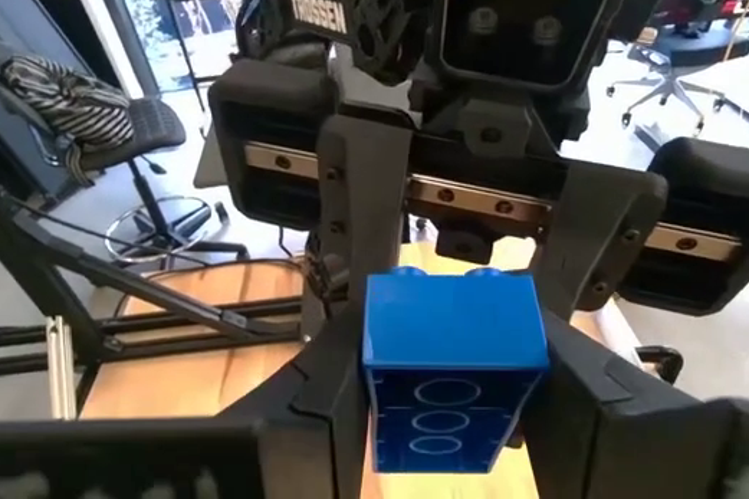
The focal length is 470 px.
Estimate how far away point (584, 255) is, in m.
0.14
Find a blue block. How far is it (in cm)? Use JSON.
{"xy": [456, 361], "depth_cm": 7.9}
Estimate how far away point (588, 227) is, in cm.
13.8
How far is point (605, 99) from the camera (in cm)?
321.7
